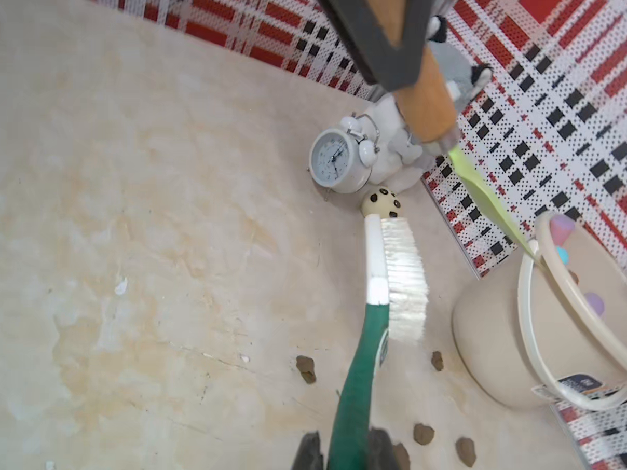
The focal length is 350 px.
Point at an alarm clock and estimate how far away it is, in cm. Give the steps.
Location: (344, 147)
Edge pixels: (315, 139), (374, 163)
Size in the image = √((374 − 315)² + (163 − 139)²) = 64 px
Actual size ≈ 9.2 cm
Depth = focal length × actual size ÷ size in the image = 350 × 9.2 ÷ 64 = 50.3 cm
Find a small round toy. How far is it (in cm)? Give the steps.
Location: (382, 204)
Edge pixels: (362, 200), (401, 204)
Size in the image = √((401 − 362)² + (204 − 200)²) = 39 px
Actual size ≈ 5.9 cm
Depth = focal length × actual size ÷ size in the image = 350 × 5.9 ÷ 39 = 52.9 cm
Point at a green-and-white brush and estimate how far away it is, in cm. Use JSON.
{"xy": [396, 277], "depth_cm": 16.2}
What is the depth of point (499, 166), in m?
0.659
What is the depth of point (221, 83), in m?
0.528
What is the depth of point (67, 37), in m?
0.413
